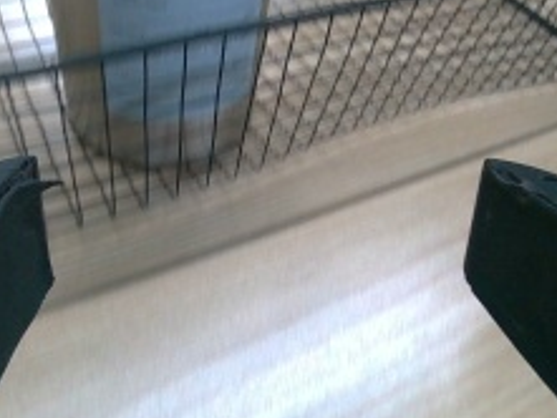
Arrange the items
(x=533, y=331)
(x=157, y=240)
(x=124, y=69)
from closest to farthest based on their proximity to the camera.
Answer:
(x=533, y=331) → (x=124, y=69) → (x=157, y=240)

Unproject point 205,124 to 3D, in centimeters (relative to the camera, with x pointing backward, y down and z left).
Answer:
(-22.1, -3.4, 3.0)

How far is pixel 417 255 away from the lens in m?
0.23

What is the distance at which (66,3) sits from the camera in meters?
0.18

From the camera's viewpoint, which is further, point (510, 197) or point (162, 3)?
point (162, 3)

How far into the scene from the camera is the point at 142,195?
22.6 centimetres

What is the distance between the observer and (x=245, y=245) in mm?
218

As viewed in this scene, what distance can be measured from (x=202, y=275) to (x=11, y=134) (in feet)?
0.37

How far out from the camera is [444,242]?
0.23 m

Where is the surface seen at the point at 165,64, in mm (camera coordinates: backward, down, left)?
(-190, -51, 40)

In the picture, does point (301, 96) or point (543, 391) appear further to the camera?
point (301, 96)

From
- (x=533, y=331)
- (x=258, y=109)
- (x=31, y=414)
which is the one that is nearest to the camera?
(x=533, y=331)

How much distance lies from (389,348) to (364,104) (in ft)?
0.44

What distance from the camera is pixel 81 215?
0.21m

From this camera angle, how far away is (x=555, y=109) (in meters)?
0.31

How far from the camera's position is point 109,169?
0.22m

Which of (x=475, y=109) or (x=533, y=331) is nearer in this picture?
(x=533, y=331)

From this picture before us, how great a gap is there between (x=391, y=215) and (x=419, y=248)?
19 mm

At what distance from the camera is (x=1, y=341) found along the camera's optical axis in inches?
3.12

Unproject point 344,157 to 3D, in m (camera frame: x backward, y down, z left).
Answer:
(-0.259, -0.024, -0.030)

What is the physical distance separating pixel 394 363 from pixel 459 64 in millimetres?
196

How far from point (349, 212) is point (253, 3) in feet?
0.31

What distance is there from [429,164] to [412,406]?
0.12 meters
